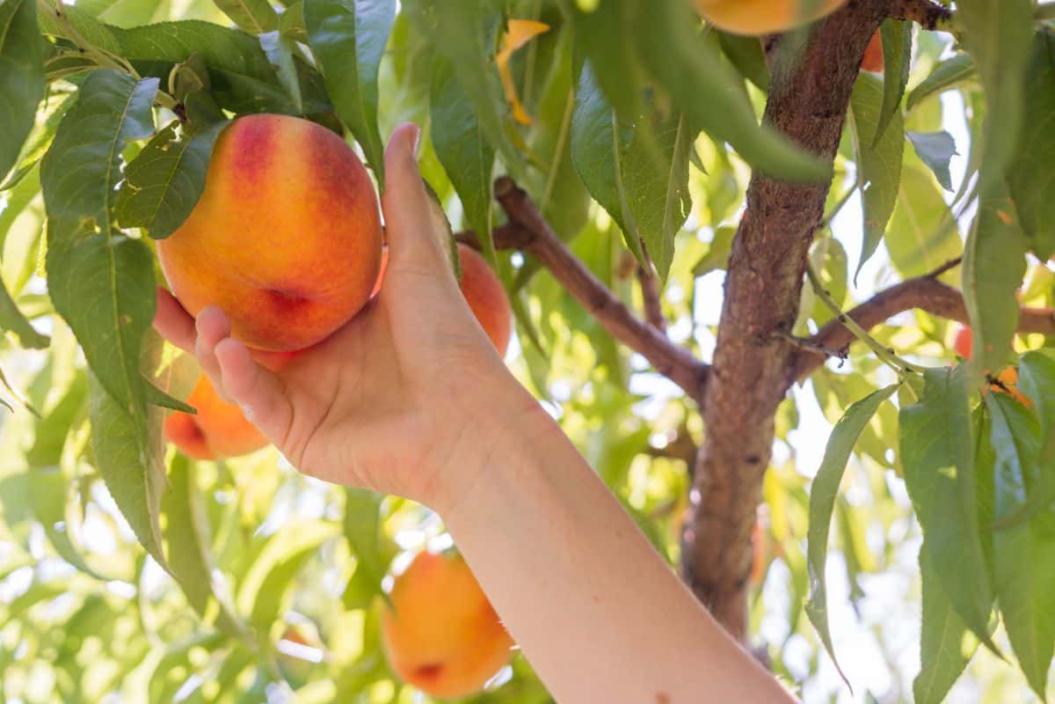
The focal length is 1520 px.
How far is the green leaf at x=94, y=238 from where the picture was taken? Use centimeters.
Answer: About 48.4 cm.
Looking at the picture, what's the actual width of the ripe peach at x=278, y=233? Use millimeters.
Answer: Best guess: 85 mm.
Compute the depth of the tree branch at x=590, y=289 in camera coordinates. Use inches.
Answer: The depth is 30.0 in.
